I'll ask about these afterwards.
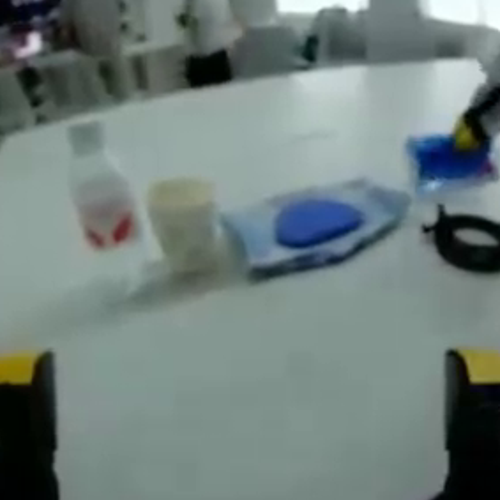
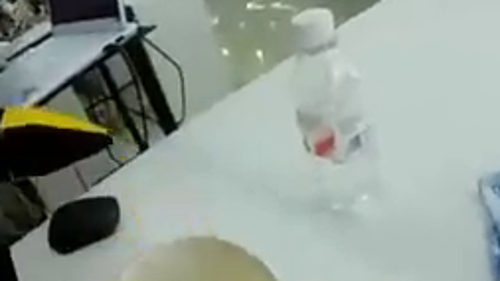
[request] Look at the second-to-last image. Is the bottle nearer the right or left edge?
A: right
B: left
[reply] B
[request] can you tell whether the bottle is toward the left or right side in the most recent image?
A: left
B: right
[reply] B
